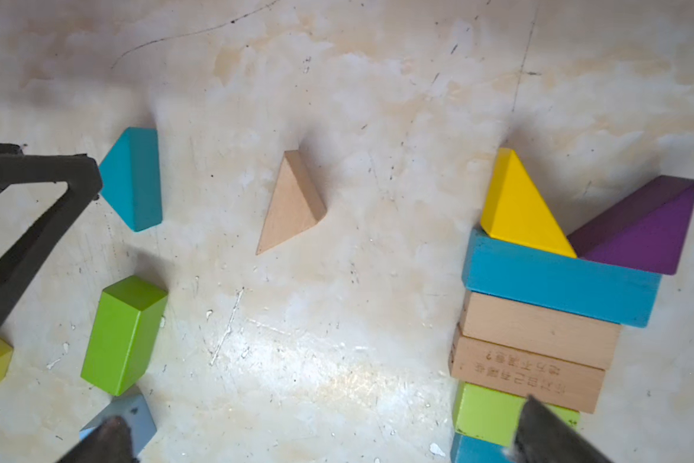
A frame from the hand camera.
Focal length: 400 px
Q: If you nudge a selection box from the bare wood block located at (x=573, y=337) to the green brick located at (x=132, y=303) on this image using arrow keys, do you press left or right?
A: left
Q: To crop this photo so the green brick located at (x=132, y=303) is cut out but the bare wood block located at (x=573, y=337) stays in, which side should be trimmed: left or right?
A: left
